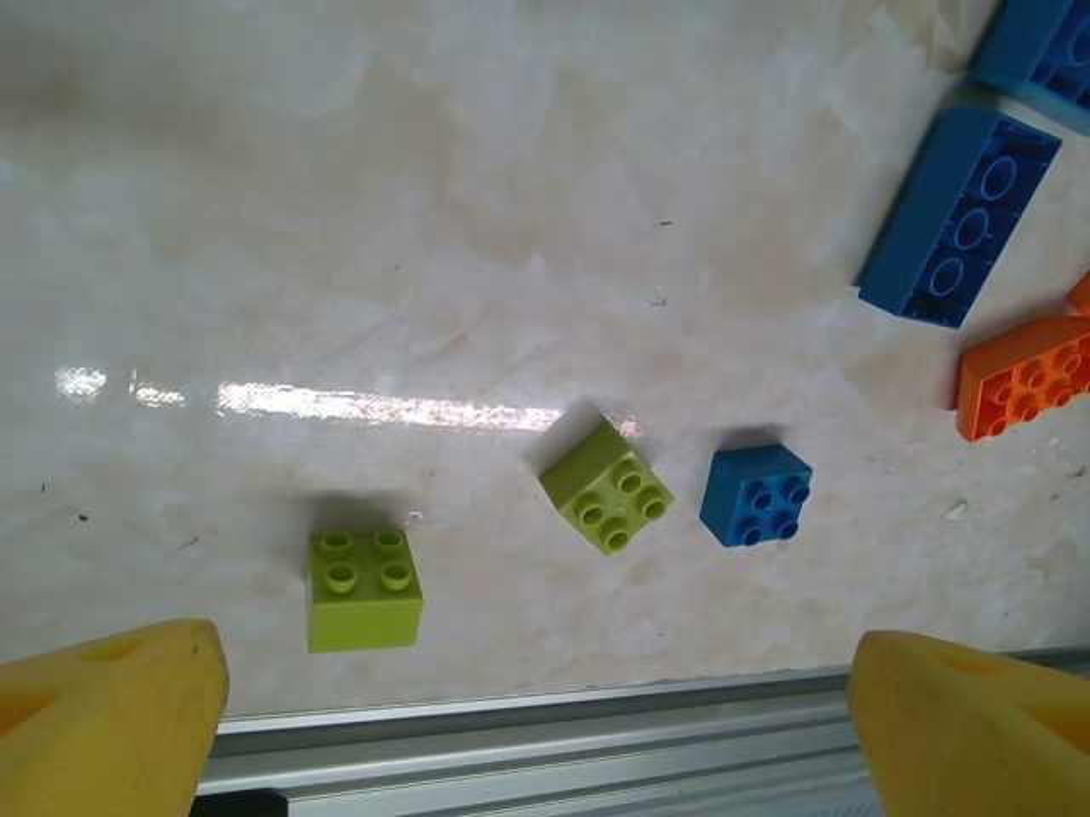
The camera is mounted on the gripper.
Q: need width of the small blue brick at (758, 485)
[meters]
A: 0.037 m
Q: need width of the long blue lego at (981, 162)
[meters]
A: 0.039 m
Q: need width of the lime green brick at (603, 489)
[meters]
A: 0.031 m
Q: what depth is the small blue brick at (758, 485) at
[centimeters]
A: 24.1 cm
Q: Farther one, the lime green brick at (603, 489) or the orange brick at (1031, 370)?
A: The orange brick
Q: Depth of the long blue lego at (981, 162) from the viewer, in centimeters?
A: 20.5 cm
